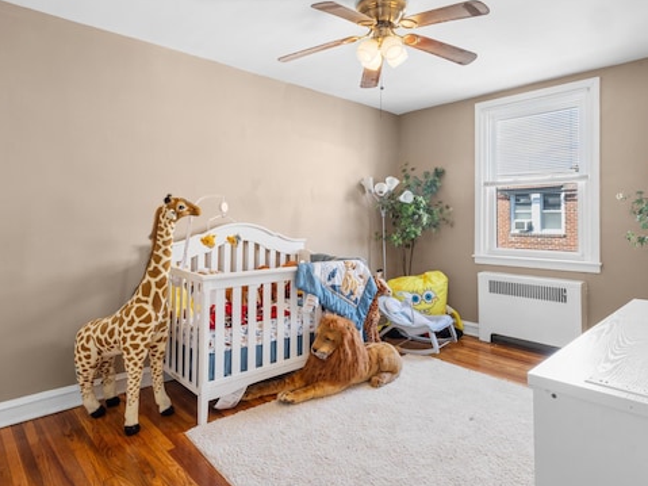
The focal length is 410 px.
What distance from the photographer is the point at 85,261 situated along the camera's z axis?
2524 millimetres

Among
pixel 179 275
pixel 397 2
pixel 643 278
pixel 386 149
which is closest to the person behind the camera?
pixel 397 2

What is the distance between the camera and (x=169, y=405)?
2492mm

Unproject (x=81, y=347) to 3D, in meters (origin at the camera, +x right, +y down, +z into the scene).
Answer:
(-1.34, 0.57, 2.24)

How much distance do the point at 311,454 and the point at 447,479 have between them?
630mm

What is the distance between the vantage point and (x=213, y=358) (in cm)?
238

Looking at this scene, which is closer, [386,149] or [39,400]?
[39,400]

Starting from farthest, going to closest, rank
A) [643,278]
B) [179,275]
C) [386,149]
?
[386,149] > [643,278] > [179,275]

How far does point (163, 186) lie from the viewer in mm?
2839

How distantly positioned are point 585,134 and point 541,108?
0.44 m

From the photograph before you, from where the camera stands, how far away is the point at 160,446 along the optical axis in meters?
2.12

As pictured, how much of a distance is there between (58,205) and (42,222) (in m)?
0.13

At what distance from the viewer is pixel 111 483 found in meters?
1.81

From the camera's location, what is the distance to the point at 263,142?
3.42 metres

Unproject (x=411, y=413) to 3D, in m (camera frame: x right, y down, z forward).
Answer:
(0.52, 1.00, 2.47)

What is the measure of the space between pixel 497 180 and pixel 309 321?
2422 mm

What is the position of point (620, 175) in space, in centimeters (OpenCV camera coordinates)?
(232, -54, 325)

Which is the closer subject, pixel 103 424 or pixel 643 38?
pixel 103 424

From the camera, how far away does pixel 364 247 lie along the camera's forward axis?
4364 millimetres

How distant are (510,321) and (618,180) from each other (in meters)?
1.45

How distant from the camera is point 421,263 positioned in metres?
4.56

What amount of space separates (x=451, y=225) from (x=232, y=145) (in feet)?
7.83

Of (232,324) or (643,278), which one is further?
(643,278)
